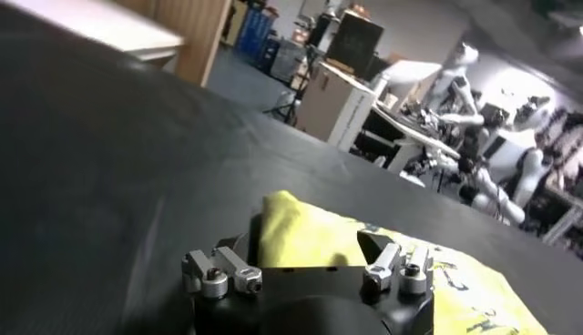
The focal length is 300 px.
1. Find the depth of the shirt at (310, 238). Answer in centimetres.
25.1 centimetres or so.
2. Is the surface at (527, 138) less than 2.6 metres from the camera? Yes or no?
yes
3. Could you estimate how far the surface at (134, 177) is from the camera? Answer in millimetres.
270 millimetres or so.
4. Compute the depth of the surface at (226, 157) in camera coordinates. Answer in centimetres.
About 38.4 centimetres.
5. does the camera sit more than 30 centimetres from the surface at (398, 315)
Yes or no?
no
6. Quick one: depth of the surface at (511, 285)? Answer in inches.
Somewhere near 17.2 inches.
